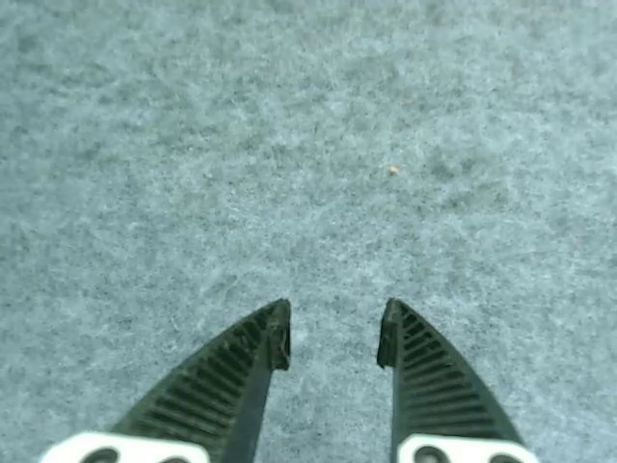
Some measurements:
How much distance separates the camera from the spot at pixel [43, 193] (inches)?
It's roughly 6.2 inches from the lens.
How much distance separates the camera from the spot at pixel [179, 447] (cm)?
7.4 centimeters from the camera.
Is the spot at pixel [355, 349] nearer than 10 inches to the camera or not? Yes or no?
Yes.
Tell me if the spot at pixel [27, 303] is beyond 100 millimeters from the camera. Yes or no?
Yes.
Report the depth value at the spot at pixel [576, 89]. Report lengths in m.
It's about 0.174 meters away.
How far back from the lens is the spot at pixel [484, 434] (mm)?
Somewhere near 80 millimeters.
